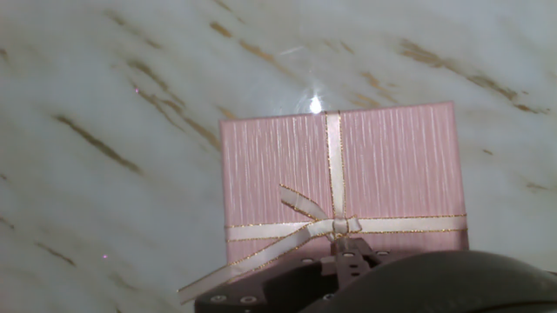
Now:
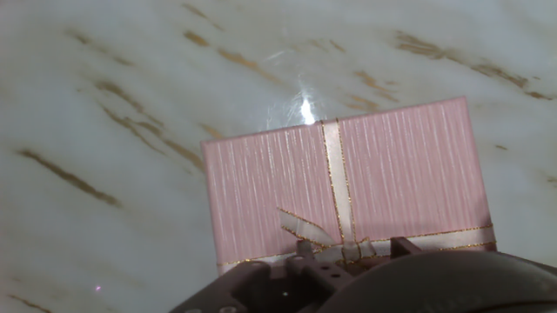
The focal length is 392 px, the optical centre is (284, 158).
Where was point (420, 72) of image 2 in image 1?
[420, 77]
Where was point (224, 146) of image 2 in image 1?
[239, 126]
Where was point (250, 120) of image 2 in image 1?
[262, 107]
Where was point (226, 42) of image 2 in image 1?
[248, 35]
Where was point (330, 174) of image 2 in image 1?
[328, 158]
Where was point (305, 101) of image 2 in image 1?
[315, 94]
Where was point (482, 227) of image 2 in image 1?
[456, 215]
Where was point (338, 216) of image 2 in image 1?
[332, 194]
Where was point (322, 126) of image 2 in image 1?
[325, 116]
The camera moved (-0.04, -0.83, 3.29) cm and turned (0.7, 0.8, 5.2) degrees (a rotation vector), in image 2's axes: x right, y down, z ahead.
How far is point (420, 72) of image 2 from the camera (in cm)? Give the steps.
Same point in image 1: (420, 77)
Lens distortion: small
Corrected for the turn = (420, 77) rotated by (-0.7, -0.8, -5.2) degrees = (406, 71)
Shift in x = 406 - 420 = -14 px
Pixels from centre = 406 - 284 = 122 px
Depth = (focal length · move right - pixels from centre · move ahead) / shift = (392 · (-0.04) - 122 · 3.29) / (-14) = (-15.68 - 401.38) / (-14) = -417.06 / (-14) = 29.8 cm
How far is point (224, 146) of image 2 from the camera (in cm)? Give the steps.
Same point in image 1: (239, 126)
Lens distortion: small
Corrected for the turn = (239, 126) rotated by (-0.7, -0.8, -5.2) degrees = (231, 135)
Shift in y = 135 - 146 = -11 px
Pixels from centre = 135 - 158 = -23 px
Depth = (focal length · move down - pixels from centre · move ahead) / shift = (392 · (-0.83) - (-23) · 3.29) / (-11) = (-325.36 - (-75.67)) / (-11) = -249.69 / (-11) = 22.7 cm
